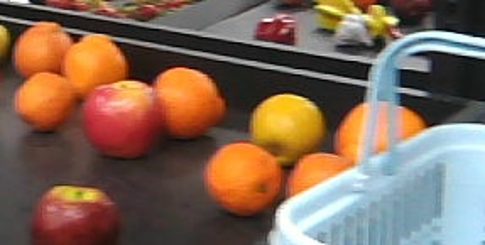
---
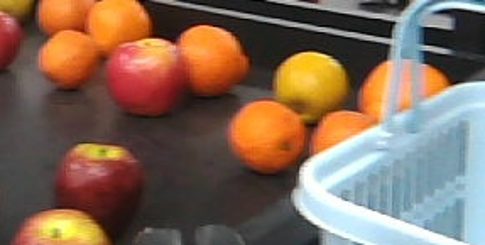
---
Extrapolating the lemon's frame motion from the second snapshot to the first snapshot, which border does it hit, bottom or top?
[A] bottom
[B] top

A

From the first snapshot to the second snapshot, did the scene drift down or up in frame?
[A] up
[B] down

A

